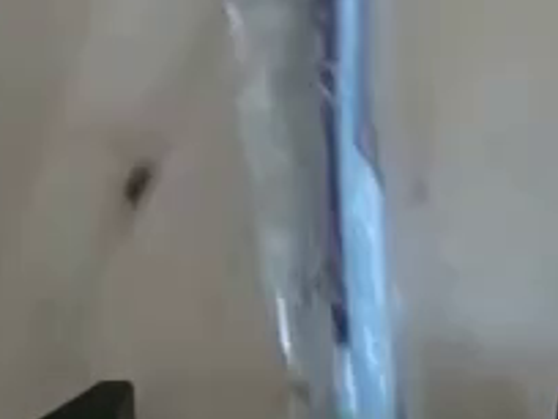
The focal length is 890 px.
Input: Could you estimate how far the spot at pixel (99, 110) is from the camera?
Output: The depth is 4.5 inches.
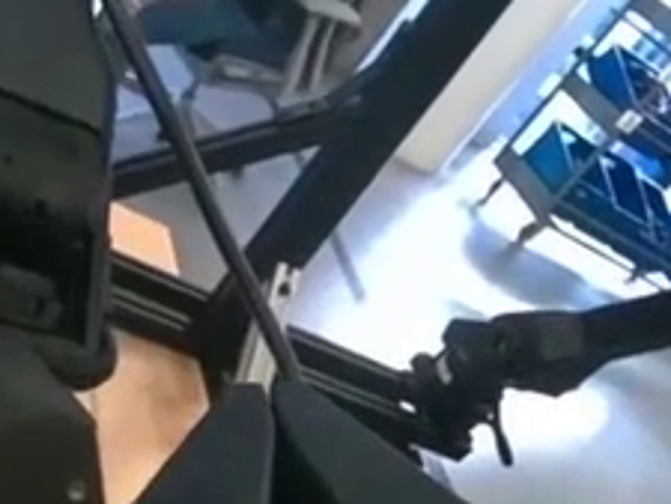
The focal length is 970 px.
Input: Could you estimate how far the spot at pixel (535, 61) is from the camera?
Output: The depth is 188.3 inches.
